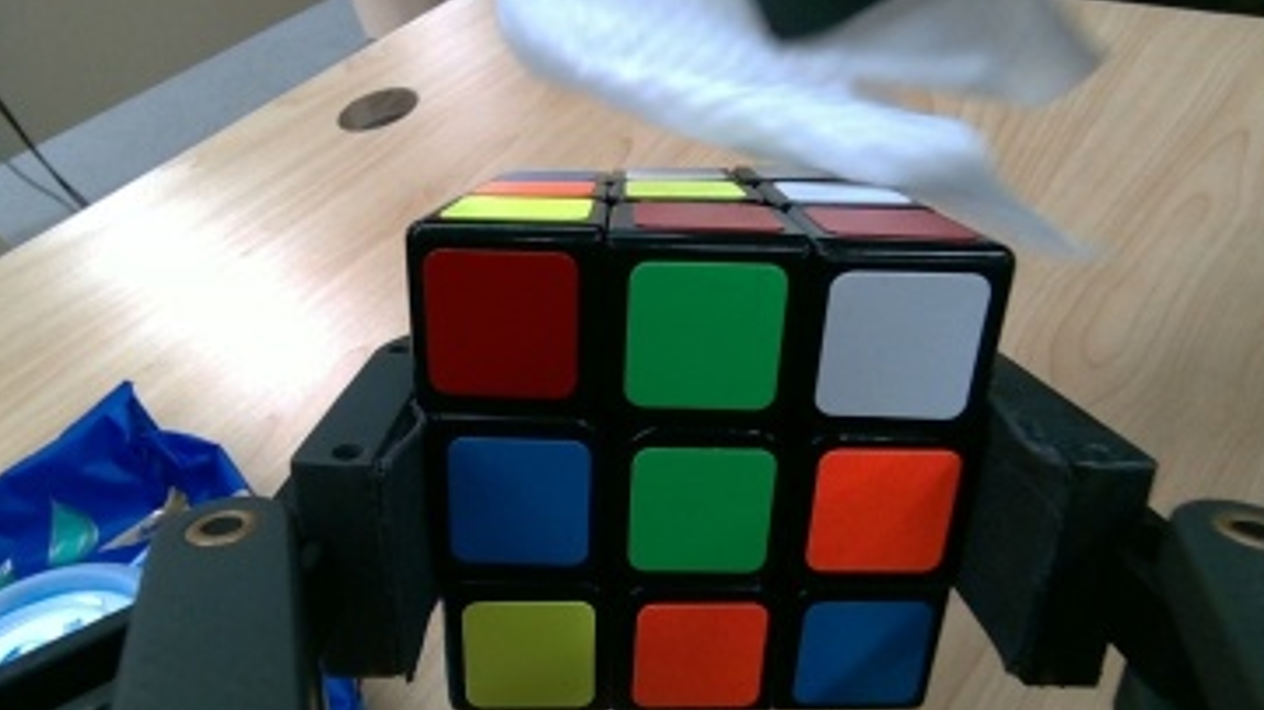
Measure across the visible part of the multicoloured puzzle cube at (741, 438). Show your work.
Physical size: about 5.9 cm
Edges: (427, 442), (977, 436)
Size in the image = sqrt((977 - 427)^2 + (442 - 436)^2) = 550 px
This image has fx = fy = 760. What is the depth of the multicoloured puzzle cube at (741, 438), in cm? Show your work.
Depth = focal length * physical size / size in the image = 760 * 5.9 / 550 = 8.2 cm
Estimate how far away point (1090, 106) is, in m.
0.330
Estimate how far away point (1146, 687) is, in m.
0.068
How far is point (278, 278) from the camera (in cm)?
34.6
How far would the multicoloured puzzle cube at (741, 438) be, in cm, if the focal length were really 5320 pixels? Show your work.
Depth = focal length * physical size / size in the image = 5320 * 5.9 / 550 = 57.1 cm
